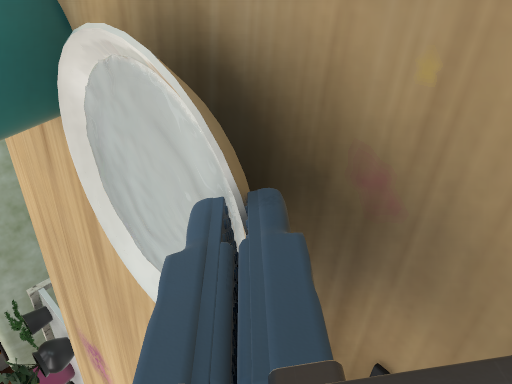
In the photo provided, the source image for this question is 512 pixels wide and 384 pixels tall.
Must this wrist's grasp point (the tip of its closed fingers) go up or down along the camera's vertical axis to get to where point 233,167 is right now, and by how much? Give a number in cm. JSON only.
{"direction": "up", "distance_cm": 2.0}

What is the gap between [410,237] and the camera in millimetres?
144

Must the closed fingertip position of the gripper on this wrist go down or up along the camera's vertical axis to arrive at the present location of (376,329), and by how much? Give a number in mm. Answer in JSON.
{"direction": "down", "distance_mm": 37}

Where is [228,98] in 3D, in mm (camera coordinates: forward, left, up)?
(182, 10, 36)

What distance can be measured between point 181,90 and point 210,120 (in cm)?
1.3

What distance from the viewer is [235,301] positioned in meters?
0.130

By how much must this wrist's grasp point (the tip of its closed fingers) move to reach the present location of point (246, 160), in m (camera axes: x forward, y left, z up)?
(0.037, 0.000, 0.025)

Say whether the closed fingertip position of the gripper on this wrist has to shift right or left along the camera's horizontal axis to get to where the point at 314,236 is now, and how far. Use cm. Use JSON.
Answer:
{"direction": "right", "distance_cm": 2.6}

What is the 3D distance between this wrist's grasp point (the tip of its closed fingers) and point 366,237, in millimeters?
41

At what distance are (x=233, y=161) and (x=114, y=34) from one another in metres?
0.055

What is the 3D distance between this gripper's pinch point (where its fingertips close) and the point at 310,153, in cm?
3.5

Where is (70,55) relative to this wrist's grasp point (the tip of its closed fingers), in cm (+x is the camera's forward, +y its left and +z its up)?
(3.4, 6.9, 6.6)

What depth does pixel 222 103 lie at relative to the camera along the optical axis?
0.186 m

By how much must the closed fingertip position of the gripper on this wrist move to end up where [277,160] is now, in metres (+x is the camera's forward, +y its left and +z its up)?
(0.023, -0.012, 0.024)

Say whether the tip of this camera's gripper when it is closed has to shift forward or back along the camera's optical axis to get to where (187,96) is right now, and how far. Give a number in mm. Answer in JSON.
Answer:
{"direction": "back", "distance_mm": 18}

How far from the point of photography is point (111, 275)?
0.400 metres

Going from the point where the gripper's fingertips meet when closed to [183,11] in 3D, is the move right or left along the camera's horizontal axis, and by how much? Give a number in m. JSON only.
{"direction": "left", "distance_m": 0.024}

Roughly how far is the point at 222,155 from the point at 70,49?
0.298ft

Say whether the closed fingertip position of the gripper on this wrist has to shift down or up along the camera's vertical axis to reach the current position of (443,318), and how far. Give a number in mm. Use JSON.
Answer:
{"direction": "down", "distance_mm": 27}

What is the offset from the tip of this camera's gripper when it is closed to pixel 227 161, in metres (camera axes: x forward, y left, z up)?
(-0.017, 0.004, 0.021)
